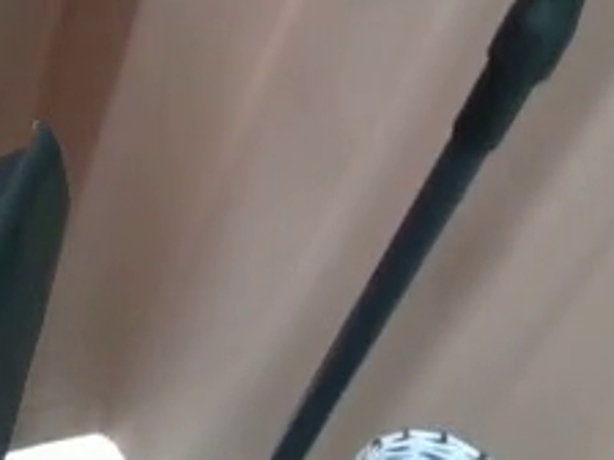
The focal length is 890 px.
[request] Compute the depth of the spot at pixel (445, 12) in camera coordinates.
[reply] Around 72.5 cm.
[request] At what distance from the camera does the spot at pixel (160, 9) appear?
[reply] Estimated at 75.6 cm.
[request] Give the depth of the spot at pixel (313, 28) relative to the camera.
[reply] It's 74.9 cm away.
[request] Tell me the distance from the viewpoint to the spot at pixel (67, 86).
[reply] I'd estimate 80.2 cm.
